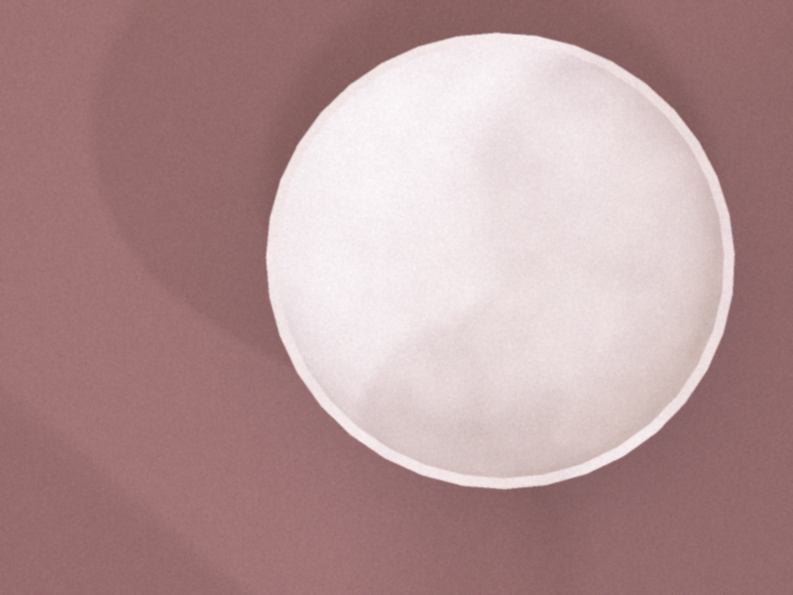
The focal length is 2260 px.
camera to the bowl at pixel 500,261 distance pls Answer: 69.6 cm
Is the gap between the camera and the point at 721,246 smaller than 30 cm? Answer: nope
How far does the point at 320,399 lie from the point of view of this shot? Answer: 65.6 cm
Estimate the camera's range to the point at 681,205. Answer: 68.4 cm
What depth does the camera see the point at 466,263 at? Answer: 69.6 cm
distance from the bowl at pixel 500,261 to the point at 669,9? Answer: 10.0 cm
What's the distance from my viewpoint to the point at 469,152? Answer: 70.2 cm
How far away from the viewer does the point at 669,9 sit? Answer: 71.8 cm
